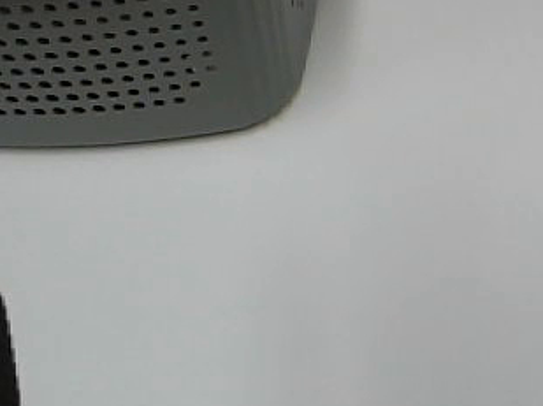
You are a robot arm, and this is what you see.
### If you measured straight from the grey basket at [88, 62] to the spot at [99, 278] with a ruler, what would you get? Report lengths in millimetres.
It's about 105 millimetres.

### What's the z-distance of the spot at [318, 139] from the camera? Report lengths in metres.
Maybe 0.465 metres.

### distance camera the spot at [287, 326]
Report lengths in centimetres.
Close to 40.5 centimetres.

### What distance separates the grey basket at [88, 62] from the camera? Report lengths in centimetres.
Close to 41.7 centimetres.

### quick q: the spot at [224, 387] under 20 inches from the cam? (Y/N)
Y.

